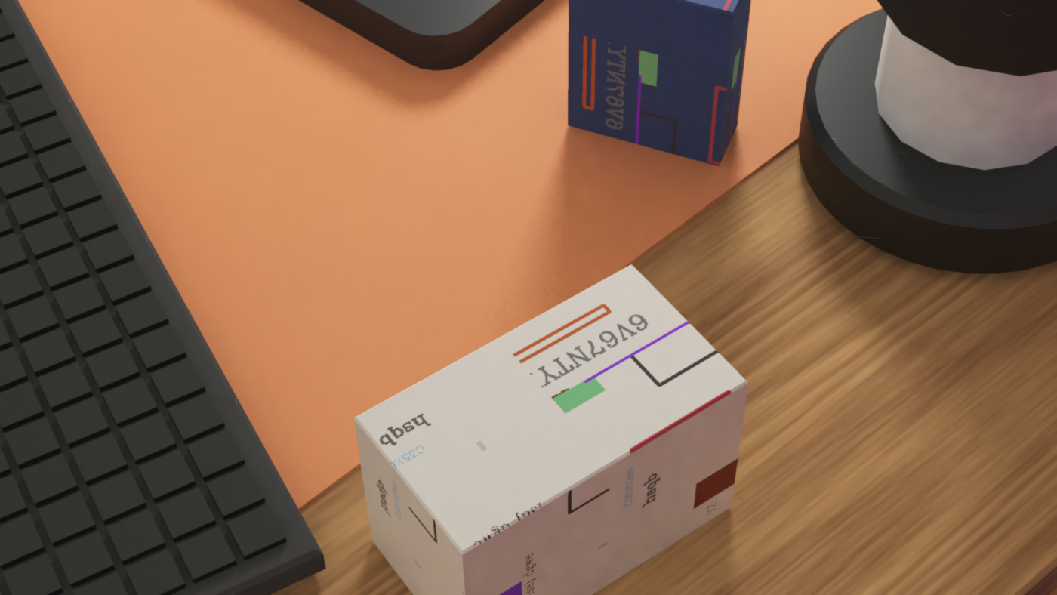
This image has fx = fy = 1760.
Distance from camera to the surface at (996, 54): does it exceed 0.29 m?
yes
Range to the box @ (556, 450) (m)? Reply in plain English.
It's roughly 0.571 m from the lens.
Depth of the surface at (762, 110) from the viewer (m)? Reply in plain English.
I'd say 0.779 m.
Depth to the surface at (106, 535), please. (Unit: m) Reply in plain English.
It's about 0.625 m away.
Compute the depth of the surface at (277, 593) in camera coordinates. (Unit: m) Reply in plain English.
The depth is 0.627 m.
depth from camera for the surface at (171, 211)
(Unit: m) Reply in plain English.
That's 0.744 m.
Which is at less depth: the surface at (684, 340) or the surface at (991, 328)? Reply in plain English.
The surface at (684, 340), I think.
